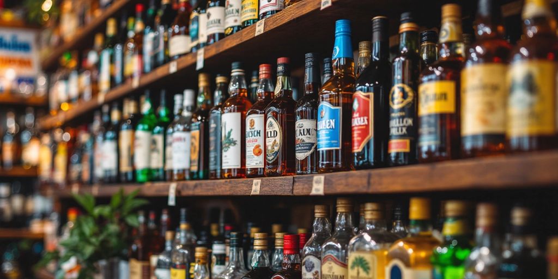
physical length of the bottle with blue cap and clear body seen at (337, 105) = 0.3 m.
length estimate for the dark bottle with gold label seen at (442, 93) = 0.3 m.
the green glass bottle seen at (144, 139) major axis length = 0.3 m.
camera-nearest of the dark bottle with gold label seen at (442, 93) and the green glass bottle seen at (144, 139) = The dark bottle with gold label.
